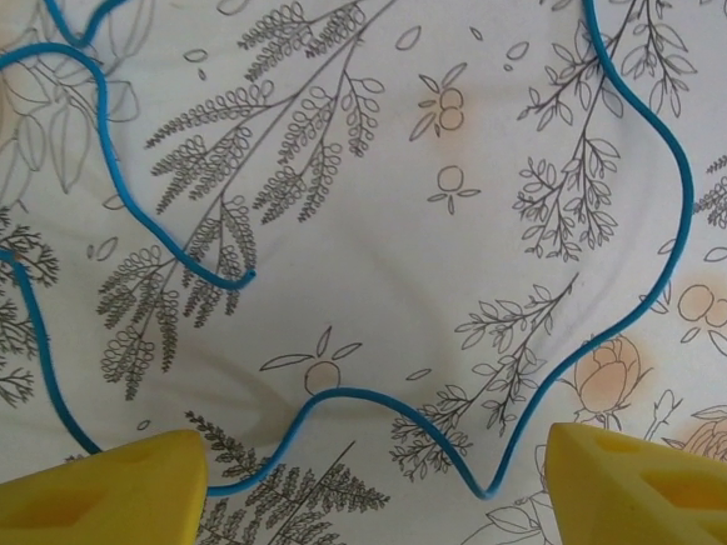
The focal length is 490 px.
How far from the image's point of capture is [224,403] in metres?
0.108

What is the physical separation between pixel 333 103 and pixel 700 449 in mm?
117

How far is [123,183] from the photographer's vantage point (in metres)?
0.102

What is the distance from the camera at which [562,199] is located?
10.7cm

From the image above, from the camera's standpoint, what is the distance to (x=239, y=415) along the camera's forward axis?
0.355 feet

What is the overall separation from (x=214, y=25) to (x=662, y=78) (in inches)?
3.83

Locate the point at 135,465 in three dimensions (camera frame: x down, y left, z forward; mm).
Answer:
(31, 36, 77)

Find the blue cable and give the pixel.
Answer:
(686, 185)

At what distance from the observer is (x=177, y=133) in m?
0.102

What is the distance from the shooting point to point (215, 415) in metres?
0.108

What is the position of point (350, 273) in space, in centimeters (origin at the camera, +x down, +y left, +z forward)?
(0.0, 0.3, 10.7)

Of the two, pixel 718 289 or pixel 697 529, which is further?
pixel 718 289

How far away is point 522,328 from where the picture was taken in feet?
0.360

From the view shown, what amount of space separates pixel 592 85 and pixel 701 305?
5.6 centimetres

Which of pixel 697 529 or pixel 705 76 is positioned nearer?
pixel 697 529

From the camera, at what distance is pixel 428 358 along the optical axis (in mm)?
109

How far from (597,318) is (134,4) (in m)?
0.120

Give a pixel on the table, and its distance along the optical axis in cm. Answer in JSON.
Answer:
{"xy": [373, 260], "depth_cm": 10.7}
